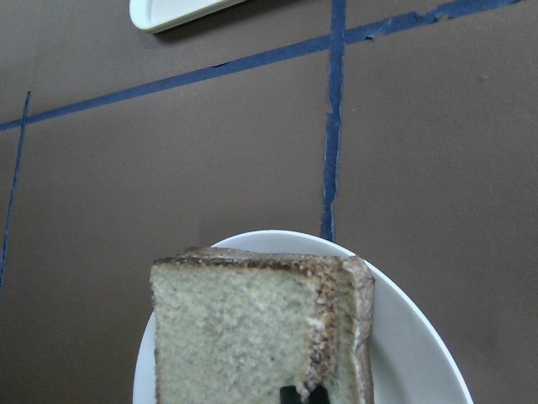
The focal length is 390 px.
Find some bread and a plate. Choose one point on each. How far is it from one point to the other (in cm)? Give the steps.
Bread: at (253, 324), depth ≈ 15.6 cm
Plate: at (415, 370), depth ≈ 16.7 cm
Offset in the image plane ≈ 7.3 cm
Depth offset = 16.7 - 15.6 = 1.1 cm
Straight-line distance = sqrt(offset in the image plane^2 + depth offset^2) = sqrt(7.3^2 + 1.1^2) = 7.4 cm
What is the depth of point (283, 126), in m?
0.255
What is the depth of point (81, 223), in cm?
36.3
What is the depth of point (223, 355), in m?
0.161
